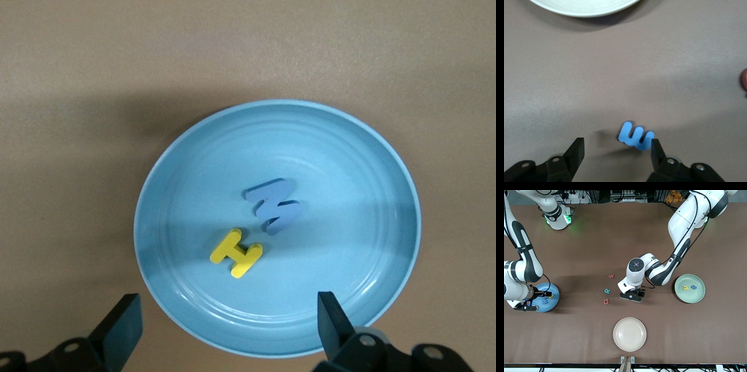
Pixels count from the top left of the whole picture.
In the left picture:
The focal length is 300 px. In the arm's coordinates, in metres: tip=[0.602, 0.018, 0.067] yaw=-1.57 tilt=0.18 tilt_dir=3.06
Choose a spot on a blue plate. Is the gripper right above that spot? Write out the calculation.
Blue plate: pixel (178, 186)
Spot straight below the gripper: (234, 244)
Offset right in the picture ≈ -0.038 m
Offset up in the picture ≈ 0.045 m
Picture right, in the arm's axes = (cos(yaw), sin(yaw)) = (cos(-1.57), sin(-1.57)) = (0.001, -1.000)
Picture up, in the arm's axes = (-sin(yaw), cos(yaw)) = (1.000, 0.001)
Move = offset right × picture right + offset up × picture up = -0.038 × (0.001, -1.000) + 0.045 × (1.000, 0.001) = (0.045, 0.038) m
New position = tip + move = (0.602, 0.018) + (0.045, 0.038) = (0.647, 0.056) m
Distance to move = √(0.045² + 0.038²) = 0.059 m
Lined up (within 0.02 m)? 0.059 ≥ 0.02, so no
